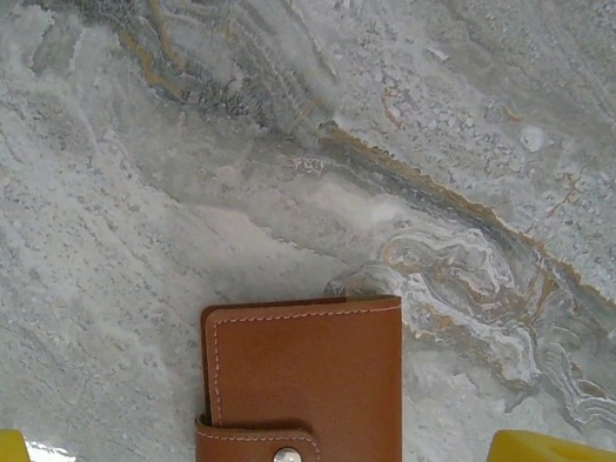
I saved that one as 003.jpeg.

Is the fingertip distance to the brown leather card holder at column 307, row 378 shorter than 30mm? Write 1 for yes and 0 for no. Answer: 0
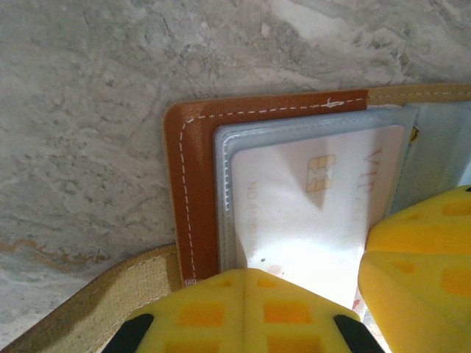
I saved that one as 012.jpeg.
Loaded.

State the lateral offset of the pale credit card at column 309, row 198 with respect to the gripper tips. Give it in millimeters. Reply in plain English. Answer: Should be 20mm to the right.
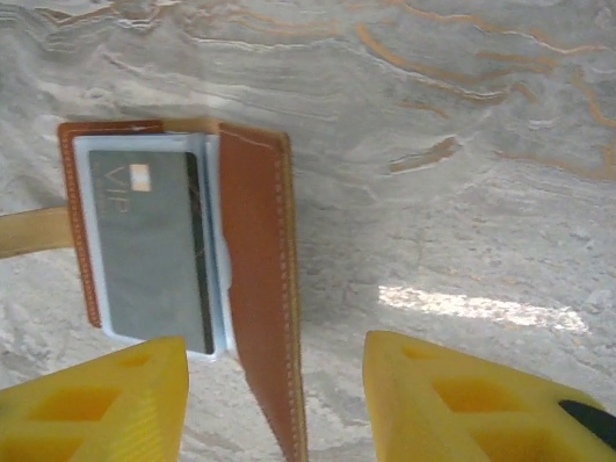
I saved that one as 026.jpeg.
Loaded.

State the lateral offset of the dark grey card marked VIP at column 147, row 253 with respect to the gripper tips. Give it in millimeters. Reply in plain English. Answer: Looks like 52mm to the left.
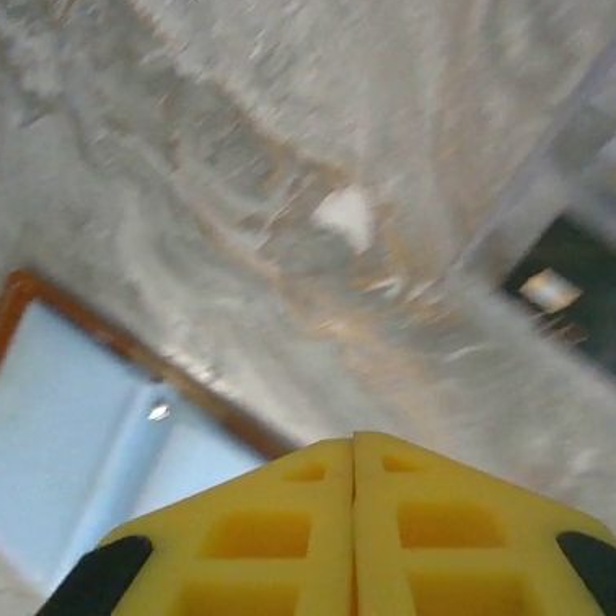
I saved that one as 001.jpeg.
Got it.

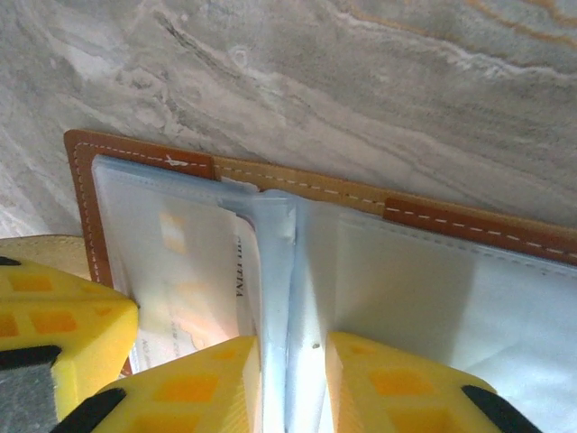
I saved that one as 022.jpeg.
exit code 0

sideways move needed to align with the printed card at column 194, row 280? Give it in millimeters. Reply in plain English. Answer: Just about 28mm to the left.
